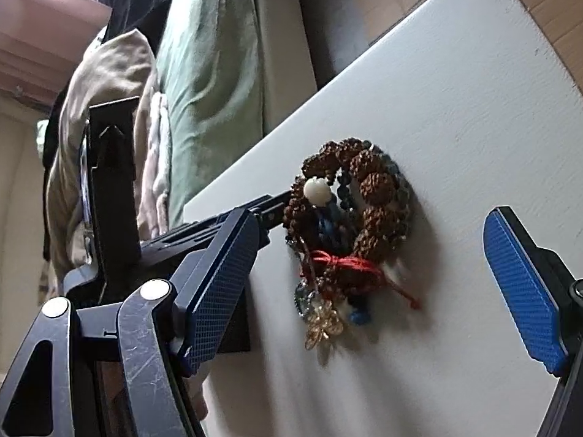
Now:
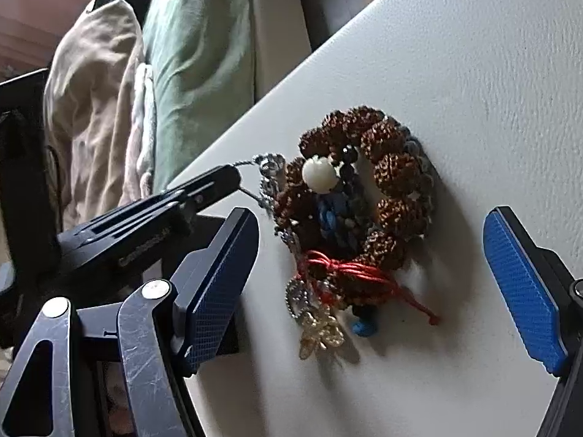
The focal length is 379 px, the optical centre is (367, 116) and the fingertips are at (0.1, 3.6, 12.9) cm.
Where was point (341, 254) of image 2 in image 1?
[336, 252]
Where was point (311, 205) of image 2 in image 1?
[312, 215]
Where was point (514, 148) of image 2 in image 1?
[476, 168]
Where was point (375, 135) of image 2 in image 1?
[361, 159]
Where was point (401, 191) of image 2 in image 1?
[381, 201]
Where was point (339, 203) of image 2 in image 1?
[334, 213]
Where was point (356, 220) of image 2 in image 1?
[349, 227]
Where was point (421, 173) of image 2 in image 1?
[398, 188]
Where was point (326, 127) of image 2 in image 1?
[322, 154]
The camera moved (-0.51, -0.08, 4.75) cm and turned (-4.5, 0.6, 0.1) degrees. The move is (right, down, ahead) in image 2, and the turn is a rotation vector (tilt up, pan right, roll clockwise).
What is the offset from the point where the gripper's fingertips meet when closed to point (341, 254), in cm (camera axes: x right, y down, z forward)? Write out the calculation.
In image 1: (336, 252)
Lens distortion: too large to triangulate
Depth by eye ≈ 18.3 cm
Right of the camera ≈ -1.4 cm
Down from the camera ≈ 7.0 cm
From the fingertips = (right, down, depth) − fingertips = (-1.4, 7.0, 18.3) − (0.1, 3.6, 12.9) = (-1.5, 3.4, 5.4) cm
Between the fingers? no
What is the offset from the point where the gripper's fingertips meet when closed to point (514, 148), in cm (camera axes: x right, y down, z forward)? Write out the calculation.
In image 1: (476, 168)
Lens distortion: too large to triangulate
Depth by eye ≈ 15.0 cm
Right of the camera ≈ 6.1 cm
Down from the camera ≈ 1.4 cm
From the fingertips = (right, down, depth) − fingertips = (6.1, 1.4, 15.0) − (0.1, 3.6, 12.9) = (6.0, -2.2, 2.1) cm
Between the fingers? no
